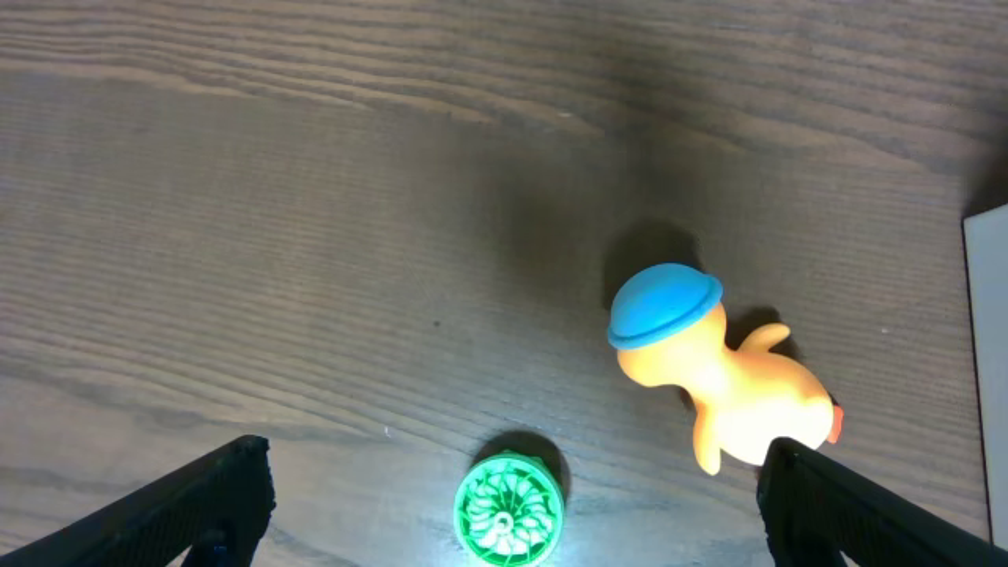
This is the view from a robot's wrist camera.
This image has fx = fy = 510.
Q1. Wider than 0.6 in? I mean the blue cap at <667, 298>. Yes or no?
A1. yes

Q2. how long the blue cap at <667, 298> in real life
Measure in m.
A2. approximately 0.047 m

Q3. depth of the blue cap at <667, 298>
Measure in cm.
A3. approximately 21.3 cm

